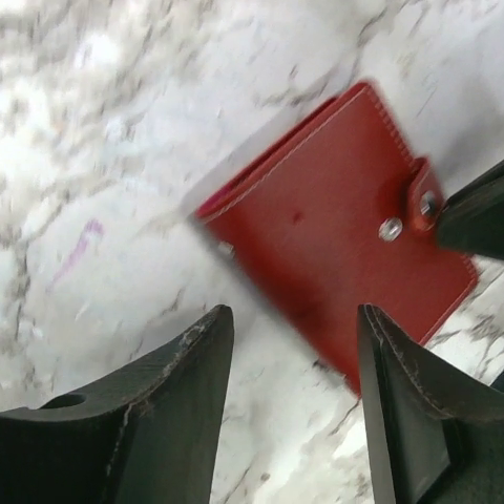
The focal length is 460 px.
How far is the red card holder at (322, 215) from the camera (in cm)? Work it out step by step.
Real size ~ 8.0 cm
Edges: (274, 305), (432, 173)
Size in pixels = sqrt((432 - 274)**2 + (305 - 173)**2) = 206 px
Distance from the camera = focal length * real size / size in pixels = 460 * 8.0 / 206 = 17.9 cm
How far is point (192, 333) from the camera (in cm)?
11.4
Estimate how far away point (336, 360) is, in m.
0.19
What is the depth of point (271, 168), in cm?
15.4
